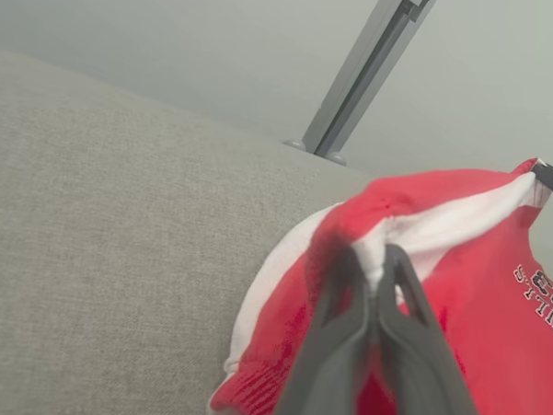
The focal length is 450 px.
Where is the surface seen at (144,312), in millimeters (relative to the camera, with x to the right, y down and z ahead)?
(-50, 41, 188)

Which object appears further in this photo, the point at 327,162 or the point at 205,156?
the point at 327,162

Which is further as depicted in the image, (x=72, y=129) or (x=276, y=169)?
(x=276, y=169)

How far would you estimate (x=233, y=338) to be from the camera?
191mm

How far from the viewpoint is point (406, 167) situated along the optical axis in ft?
2.42

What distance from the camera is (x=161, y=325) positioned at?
0.19m

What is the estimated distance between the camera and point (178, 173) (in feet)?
0.90

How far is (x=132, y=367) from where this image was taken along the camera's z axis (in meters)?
0.17

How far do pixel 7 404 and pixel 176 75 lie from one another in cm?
51.9

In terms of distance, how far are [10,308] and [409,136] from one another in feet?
2.07

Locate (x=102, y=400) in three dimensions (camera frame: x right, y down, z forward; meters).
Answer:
(-0.055, 0.062, 0.157)

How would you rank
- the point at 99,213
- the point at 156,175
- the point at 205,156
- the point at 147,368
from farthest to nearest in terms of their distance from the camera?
the point at 205,156 > the point at 156,175 > the point at 99,213 > the point at 147,368

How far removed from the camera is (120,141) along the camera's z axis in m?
0.28

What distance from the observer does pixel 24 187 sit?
218 mm

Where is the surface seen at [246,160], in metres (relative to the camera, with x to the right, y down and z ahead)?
(-0.019, -0.032, 0.325)

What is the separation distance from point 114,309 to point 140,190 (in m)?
0.08

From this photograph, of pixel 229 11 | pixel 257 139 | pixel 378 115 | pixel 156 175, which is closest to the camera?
pixel 156 175

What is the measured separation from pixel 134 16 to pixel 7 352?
0.49 m

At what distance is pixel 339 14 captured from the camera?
22.83 inches

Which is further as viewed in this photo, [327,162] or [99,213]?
[327,162]

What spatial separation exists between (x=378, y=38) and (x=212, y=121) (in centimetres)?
35.1

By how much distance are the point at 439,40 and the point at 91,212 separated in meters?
0.55

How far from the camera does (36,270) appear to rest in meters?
0.19
